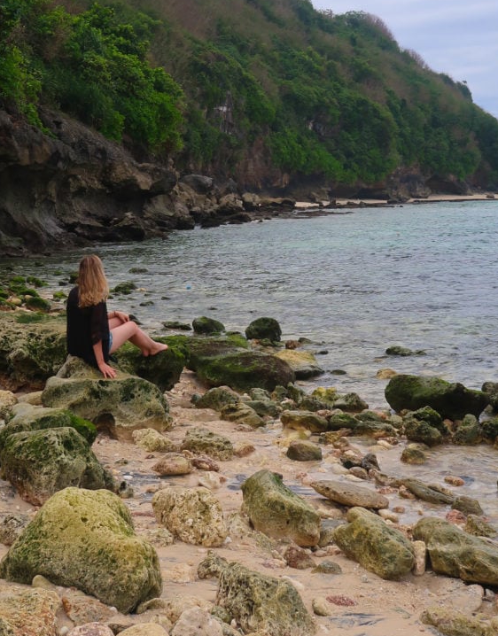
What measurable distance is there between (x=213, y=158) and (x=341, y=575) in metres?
68.7

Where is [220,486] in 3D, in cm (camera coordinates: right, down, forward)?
(-23, 132, 565)

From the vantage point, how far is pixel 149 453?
6.32 m

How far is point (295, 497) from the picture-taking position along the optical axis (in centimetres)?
487

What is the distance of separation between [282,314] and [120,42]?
39.4 m

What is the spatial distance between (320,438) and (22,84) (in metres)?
27.7

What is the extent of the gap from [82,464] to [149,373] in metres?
3.91

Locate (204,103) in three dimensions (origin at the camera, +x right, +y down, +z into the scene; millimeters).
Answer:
(-4484, -21523, 70565)

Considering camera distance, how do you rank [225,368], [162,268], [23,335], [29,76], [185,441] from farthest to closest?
[29,76] > [162,268] > [225,368] > [23,335] > [185,441]

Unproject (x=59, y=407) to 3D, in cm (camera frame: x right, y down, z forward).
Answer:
(-166, 79, 631)

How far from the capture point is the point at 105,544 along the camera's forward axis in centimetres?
333

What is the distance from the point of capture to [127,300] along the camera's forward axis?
57.3 ft

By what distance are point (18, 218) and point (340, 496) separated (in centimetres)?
2759

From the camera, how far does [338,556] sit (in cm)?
457

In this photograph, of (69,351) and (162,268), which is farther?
(162,268)

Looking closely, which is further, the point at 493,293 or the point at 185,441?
the point at 493,293

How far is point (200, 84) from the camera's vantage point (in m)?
69.7

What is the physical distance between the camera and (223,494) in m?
5.45

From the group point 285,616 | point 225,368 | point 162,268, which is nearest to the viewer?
point 285,616

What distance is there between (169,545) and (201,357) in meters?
5.92

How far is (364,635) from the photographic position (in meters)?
3.52

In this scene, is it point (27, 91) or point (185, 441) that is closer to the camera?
point (185, 441)

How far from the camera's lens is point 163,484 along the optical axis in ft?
17.9
